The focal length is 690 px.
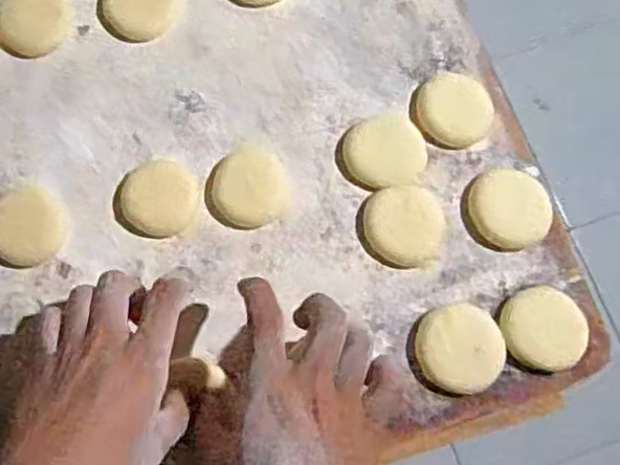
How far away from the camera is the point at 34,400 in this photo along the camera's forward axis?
371 millimetres

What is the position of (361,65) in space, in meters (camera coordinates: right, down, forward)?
(0.037, -0.124, 0.506)

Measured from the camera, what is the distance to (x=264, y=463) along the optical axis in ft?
1.212

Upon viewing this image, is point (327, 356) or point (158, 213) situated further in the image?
point (158, 213)

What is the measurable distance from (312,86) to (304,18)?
2.14 inches

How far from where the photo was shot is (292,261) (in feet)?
1.559

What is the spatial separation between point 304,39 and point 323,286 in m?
0.182

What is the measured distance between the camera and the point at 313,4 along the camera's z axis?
508 millimetres

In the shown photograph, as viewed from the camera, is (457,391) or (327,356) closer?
(327,356)

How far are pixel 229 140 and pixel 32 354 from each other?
0.195 m

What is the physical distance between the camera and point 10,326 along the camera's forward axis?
0.442 metres

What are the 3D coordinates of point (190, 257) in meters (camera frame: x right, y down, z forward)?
(-0.082, 0.016, 0.465)

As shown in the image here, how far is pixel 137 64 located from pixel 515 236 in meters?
0.292

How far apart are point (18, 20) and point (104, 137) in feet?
0.374

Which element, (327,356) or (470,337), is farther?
(470,337)

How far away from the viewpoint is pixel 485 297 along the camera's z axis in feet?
1.609

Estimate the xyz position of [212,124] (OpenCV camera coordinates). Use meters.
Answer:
(-0.071, -0.078, 0.484)

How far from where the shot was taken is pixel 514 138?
0.513m

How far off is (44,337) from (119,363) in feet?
0.188

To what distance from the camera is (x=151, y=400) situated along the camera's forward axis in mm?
370

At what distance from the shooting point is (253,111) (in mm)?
491
